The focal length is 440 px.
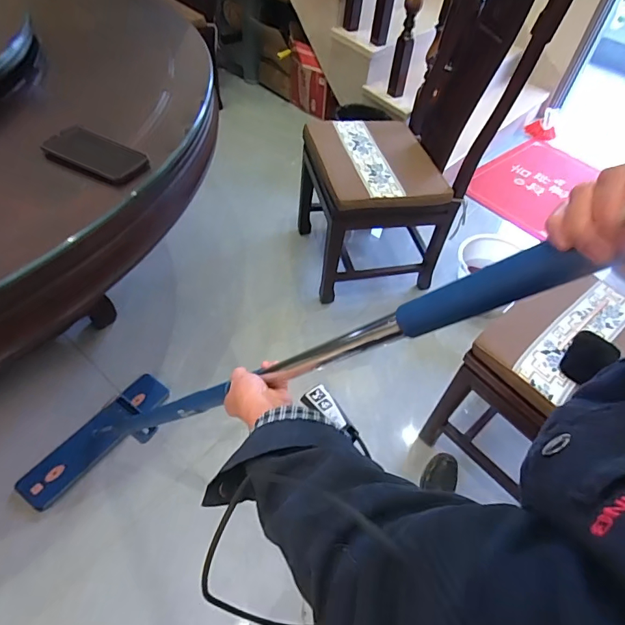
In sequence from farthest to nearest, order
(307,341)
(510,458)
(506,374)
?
(307,341), (510,458), (506,374)

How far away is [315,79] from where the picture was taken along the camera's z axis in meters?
2.32

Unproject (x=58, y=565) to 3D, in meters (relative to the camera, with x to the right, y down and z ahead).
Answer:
(-0.578, 0.577, 1.079)

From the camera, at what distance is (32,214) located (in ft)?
2.41

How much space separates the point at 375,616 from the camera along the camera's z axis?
23.5 centimetres

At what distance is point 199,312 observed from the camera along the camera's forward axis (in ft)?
5.23

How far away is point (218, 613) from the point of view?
1048 mm

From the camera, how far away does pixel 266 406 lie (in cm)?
49.9

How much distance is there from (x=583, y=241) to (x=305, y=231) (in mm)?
1665

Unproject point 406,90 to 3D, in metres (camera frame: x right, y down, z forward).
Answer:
(0.471, -1.113, 2.136)

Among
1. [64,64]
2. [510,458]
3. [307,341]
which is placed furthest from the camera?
[307,341]

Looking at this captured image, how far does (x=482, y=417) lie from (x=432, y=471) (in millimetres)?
222

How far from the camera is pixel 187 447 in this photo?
4.057ft

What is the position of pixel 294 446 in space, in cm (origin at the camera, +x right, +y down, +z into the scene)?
(-1.4, 11.9, 40.2)

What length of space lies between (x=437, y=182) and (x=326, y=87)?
4.159ft

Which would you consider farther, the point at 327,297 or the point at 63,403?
the point at 327,297

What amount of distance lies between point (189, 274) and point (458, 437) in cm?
107.3

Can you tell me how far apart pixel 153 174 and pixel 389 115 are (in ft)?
5.47

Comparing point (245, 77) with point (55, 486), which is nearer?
point (55, 486)

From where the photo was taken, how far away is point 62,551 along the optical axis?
1094 millimetres

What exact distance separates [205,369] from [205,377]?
2.8 cm

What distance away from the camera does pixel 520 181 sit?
7.742ft

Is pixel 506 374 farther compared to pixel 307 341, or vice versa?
pixel 307 341
